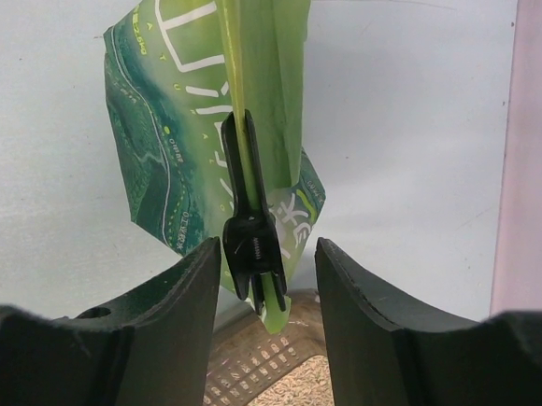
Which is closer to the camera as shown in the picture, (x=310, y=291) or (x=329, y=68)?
(x=310, y=291)

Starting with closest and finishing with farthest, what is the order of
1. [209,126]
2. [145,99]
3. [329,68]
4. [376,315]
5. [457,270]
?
1. [376,315]
2. [209,126]
3. [145,99]
4. [329,68]
5. [457,270]

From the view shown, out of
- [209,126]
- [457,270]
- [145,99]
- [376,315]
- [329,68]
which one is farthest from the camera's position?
[457,270]

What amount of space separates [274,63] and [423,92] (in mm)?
286

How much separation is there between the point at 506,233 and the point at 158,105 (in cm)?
48.8

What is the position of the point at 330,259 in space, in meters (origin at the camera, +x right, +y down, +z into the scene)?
(0.019, 0.018, 0.116)

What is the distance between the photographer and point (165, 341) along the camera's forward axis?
0.073 m

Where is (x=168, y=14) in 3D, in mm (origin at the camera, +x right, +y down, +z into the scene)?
(-42, -78, 150)

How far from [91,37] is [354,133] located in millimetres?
258

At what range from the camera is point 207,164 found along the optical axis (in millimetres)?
199

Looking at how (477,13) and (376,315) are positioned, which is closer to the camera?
(376,315)

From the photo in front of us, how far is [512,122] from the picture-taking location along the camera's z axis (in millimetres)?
463

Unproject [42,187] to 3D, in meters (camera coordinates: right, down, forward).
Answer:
(-0.187, -0.013, 0.296)

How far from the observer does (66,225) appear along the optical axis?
307mm

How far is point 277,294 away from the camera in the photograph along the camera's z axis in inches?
6.75

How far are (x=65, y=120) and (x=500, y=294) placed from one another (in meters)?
0.569

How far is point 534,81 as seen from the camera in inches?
17.20

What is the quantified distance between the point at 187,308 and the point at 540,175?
50.1 centimetres

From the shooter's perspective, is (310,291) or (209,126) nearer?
(209,126)

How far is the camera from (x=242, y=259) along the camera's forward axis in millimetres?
149

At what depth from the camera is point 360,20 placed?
1.200ft

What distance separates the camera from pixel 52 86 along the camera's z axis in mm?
286

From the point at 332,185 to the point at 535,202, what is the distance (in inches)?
10.77
